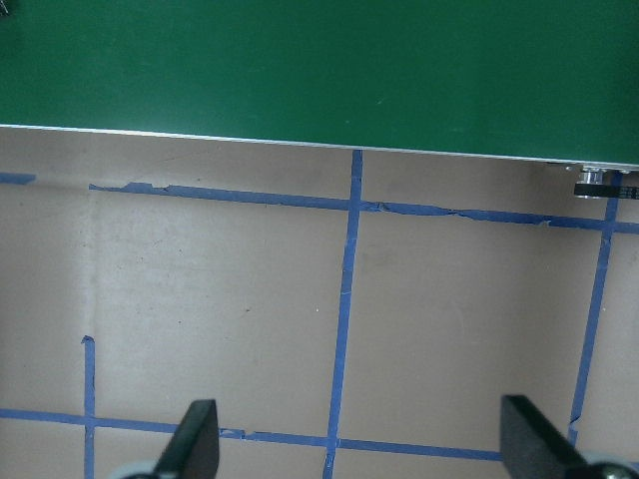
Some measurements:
- In this picture, how far from the camera is the spot at 350,445? Report lengths in mm.
- 479 mm
- The spot at 60,86 is how far from the camera? Report lengths in mm.
- 356 mm
- 200 mm — is the spot at 204,326 closer than that to the camera?
- No
- From the camera, how far is the spot at 532,448? Report lengths in mm.
- 122 mm
- The spot at 160,428 — depth? Report lengths in mm.
- 481 mm
- What depth does the camera see the spot at 122,432 at? Report lengths in mm.
- 483 mm
- the depth at the spot at 96,308? Report lengths in mm.
- 462 mm
